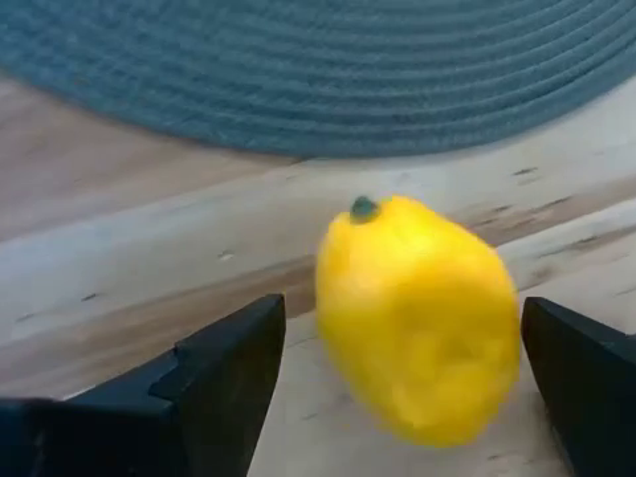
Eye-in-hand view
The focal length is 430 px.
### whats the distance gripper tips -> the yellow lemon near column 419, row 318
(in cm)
0.6

